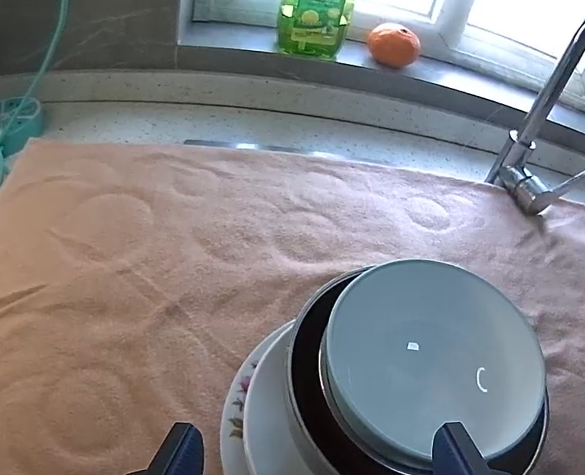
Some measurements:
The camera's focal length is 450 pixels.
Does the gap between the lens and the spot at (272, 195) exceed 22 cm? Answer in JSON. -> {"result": true}
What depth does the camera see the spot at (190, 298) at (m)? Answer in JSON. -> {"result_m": 0.33}
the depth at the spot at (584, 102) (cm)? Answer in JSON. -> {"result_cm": 72}
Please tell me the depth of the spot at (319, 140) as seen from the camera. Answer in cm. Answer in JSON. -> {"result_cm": 59}
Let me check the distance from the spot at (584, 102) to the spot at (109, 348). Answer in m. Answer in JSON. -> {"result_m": 0.89}
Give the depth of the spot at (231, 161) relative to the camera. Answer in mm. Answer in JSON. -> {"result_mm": 467}
